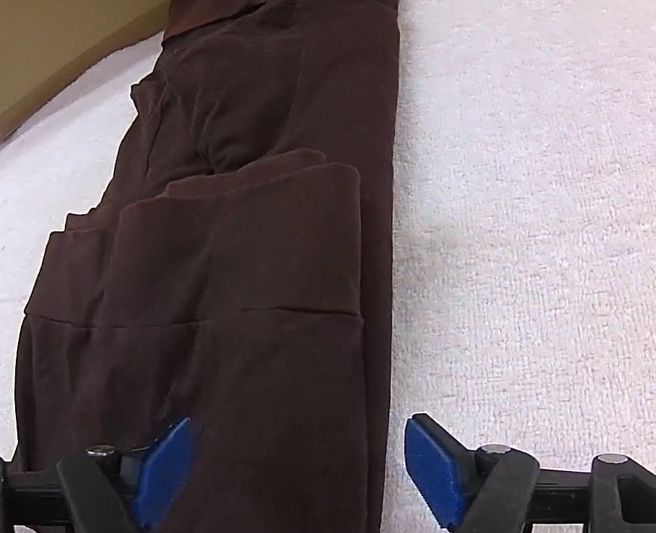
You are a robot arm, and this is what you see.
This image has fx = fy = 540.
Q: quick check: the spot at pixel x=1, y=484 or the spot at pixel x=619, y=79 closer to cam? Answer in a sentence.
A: It looks like the spot at pixel x=1, y=484 is nearer.
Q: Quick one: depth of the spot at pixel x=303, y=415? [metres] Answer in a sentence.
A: Its depth is about 0.167 m.
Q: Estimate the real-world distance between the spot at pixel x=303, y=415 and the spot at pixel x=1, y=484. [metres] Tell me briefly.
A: About 0.106 m apart.
